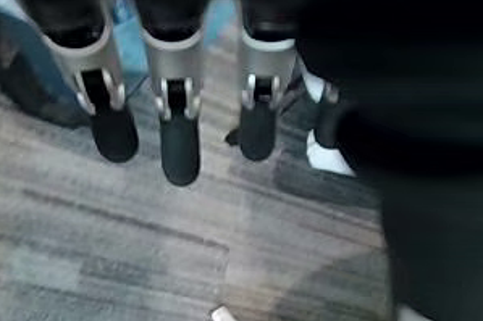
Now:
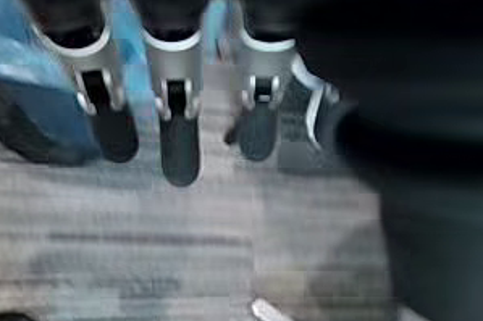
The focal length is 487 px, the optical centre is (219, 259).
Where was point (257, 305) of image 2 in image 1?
[219, 314]
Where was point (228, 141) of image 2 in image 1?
[229, 141]
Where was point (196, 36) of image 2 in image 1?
on the gripper
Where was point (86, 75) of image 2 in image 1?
on the gripper
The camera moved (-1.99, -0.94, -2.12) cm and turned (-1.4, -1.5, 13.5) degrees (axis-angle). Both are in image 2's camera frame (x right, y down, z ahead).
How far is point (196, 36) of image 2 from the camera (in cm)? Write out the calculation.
In image 1: it moves with the camera, so can't triangulate
Estimated depth ≈ 13.9 cm
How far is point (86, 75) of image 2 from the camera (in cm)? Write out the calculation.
In image 1: it moves with the camera, so can't triangulate
Estimated depth ≈ 13.8 cm
